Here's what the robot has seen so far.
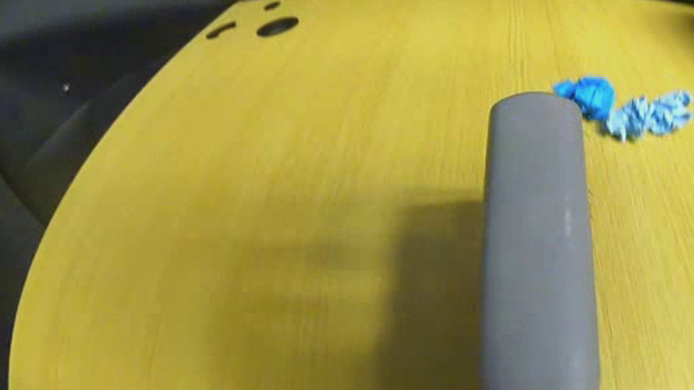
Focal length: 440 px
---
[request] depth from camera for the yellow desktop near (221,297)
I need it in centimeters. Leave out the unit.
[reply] 25.9
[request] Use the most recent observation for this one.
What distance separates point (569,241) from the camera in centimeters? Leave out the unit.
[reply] 10.8
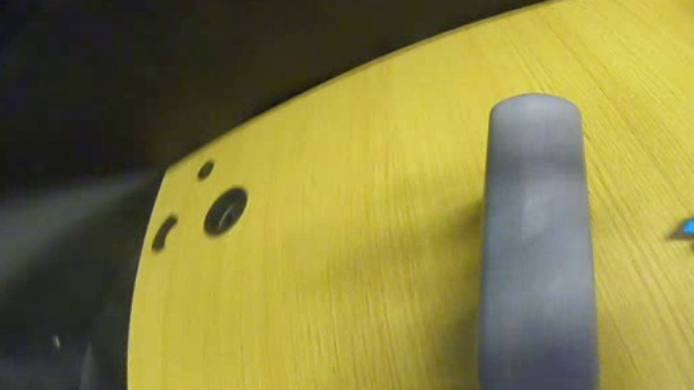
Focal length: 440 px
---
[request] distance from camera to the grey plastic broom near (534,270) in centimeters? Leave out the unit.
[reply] 10.8
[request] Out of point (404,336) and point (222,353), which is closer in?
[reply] point (404,336)
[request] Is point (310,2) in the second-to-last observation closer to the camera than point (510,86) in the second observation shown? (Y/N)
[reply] N
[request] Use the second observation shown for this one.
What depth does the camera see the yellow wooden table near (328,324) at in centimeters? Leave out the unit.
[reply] 23.9
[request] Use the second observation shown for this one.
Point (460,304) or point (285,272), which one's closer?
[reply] point (460,304)
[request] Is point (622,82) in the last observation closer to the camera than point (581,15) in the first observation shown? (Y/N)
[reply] Y
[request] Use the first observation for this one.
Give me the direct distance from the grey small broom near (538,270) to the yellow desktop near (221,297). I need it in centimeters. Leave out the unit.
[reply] 20.9
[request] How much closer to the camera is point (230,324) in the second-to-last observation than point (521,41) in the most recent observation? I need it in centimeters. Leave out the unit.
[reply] 6.2
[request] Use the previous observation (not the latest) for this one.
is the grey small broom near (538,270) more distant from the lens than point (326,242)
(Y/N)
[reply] N
